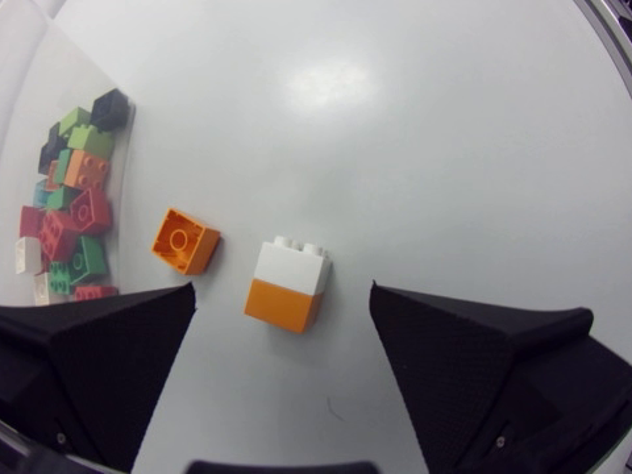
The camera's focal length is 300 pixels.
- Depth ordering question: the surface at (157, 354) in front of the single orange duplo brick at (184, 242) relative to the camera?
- yes
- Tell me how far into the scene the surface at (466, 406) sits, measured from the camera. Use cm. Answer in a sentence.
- The surface at (466, 406) appears at a camera distance of 5.3 centimetres.
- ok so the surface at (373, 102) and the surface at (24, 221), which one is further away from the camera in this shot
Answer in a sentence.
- Looking at the surface at (373, 102) and the surface at (24, 221), the one further back is the surface at (373, 102).
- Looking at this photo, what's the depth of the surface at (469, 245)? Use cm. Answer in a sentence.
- The surface at (469, 245) sits 15.6 centimetres from the camera.
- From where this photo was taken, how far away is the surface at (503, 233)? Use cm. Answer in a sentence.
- From where the picture was taken, the surface at (503, 233) is about 15.2 centimetres away.
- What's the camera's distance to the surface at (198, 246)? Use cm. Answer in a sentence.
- The distance between the camera and the surface at (198, 246) comes out to 16.3 centimetres.
